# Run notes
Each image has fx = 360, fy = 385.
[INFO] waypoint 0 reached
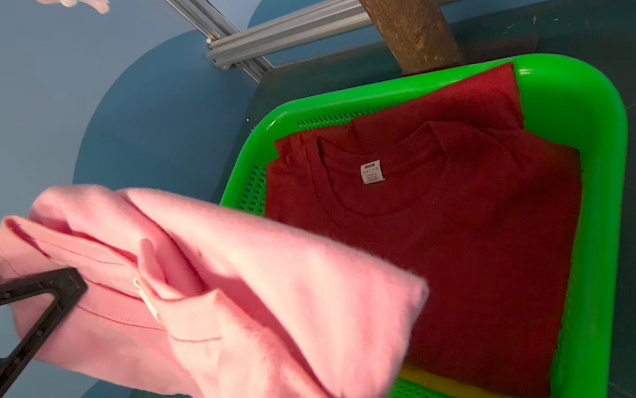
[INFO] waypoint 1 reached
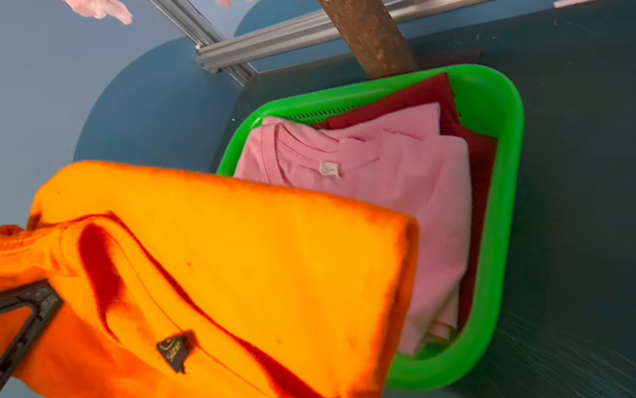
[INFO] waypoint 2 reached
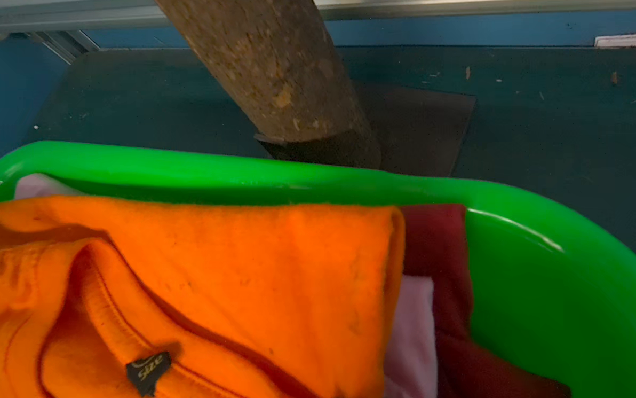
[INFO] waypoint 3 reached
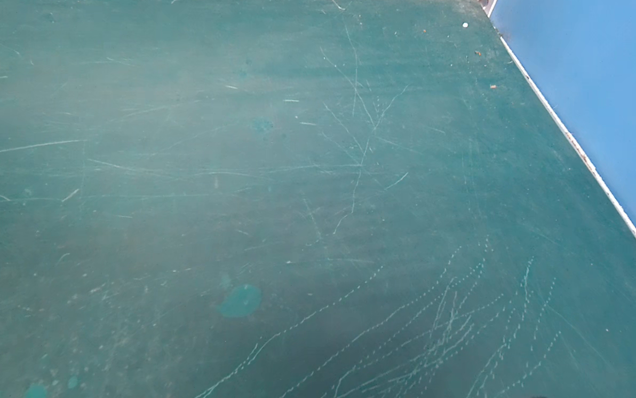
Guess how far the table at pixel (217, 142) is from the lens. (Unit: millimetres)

237

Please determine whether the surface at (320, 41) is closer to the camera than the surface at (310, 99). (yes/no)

no

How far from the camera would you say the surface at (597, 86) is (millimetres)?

296

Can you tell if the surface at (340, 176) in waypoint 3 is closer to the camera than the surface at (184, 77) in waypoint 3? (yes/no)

yes

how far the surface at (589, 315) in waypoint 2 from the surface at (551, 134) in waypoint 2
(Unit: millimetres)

143

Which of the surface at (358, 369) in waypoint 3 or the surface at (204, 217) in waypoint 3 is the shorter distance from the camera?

surface at (358, 369) in waypoint 3

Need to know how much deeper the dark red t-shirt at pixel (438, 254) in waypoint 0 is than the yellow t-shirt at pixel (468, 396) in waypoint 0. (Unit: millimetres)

51

